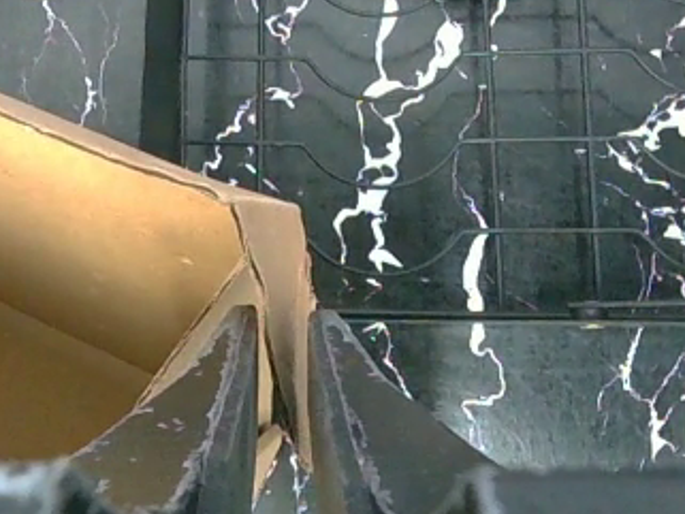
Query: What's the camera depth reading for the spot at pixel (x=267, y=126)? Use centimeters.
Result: 35.5
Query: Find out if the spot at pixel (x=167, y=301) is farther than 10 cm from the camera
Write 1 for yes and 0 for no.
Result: 1
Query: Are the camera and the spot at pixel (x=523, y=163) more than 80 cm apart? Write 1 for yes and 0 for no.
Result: 0
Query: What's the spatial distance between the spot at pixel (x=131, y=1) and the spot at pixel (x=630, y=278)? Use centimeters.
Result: 24.4
